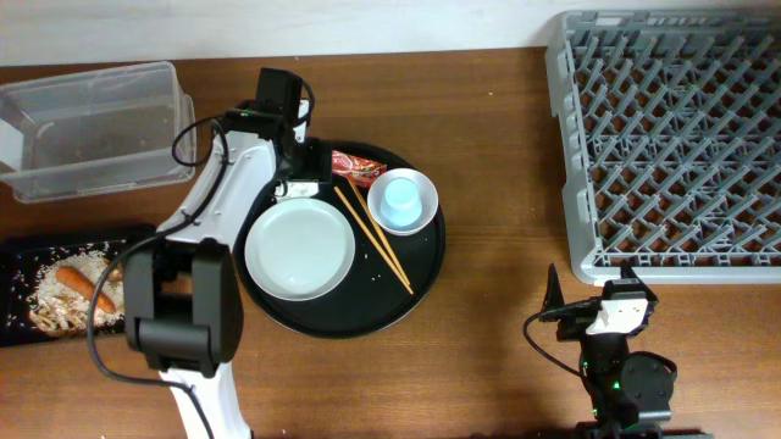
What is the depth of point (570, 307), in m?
0.71
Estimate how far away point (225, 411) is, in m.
0.61
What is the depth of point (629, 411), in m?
0.61
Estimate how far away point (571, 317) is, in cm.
70.2
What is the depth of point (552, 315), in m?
0.72
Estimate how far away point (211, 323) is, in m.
0.50
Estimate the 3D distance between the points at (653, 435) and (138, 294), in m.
0.59
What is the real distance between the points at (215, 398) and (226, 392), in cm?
3.1
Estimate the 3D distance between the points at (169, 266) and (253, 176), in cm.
13.4
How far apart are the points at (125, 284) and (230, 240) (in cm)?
10.1
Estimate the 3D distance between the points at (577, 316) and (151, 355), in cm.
49.4
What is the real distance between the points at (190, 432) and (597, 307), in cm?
50.7
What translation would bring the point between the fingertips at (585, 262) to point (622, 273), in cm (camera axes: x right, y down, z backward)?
5.0, 1.5, 0.7
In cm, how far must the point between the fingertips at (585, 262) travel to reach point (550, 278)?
6.4
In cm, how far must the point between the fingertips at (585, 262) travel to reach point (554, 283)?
6.8
